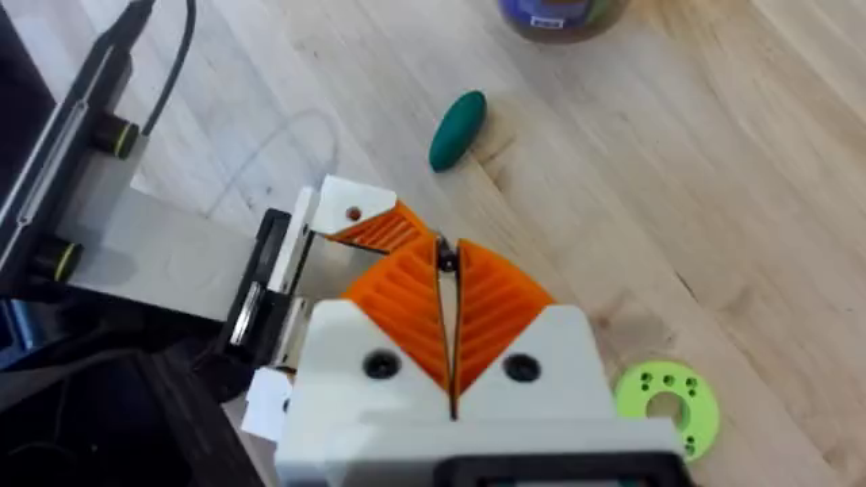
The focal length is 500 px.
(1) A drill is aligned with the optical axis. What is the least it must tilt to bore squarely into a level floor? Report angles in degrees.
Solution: About 11°
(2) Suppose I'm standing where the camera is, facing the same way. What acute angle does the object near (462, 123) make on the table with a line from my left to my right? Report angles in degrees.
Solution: About 60°
